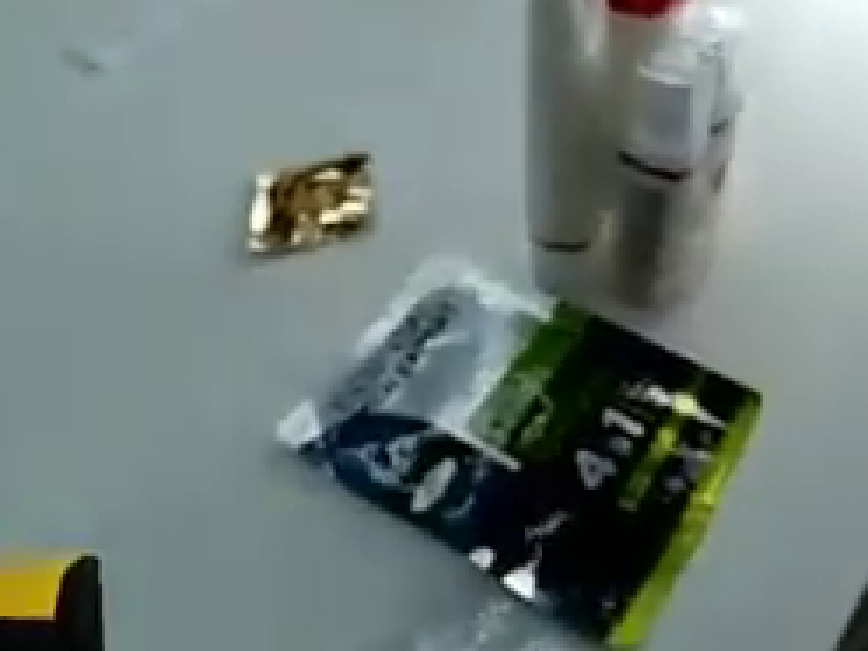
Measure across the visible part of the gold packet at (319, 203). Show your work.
Real span ≈ 6.6 cm
Edge pixels: (248, 219), (371, 192)
Span in pixels = √((371 − 248)² + (219 − 192)²) = 126 px
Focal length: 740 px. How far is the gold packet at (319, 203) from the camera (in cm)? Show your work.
Distance = focal length × real span / span in pixels = 740 × 6.6 / 126 = 38.8 cm
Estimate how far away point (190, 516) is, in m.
0.256
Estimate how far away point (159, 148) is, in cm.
41.4
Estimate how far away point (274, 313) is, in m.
0.324
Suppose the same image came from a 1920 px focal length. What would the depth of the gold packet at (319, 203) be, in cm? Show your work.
Distance = focal length × real span / span in pixels = 1920 × 6.6 / 126 = 100.6 cm
